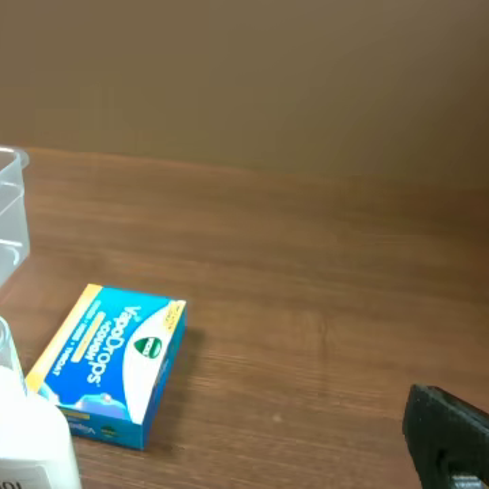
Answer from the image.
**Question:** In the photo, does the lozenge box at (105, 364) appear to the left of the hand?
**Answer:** yes

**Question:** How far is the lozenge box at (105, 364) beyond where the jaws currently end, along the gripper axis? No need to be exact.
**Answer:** 15 centimeters

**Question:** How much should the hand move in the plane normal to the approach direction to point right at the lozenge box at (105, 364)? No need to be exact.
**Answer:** left 6 centimeters and down 12 centimeters

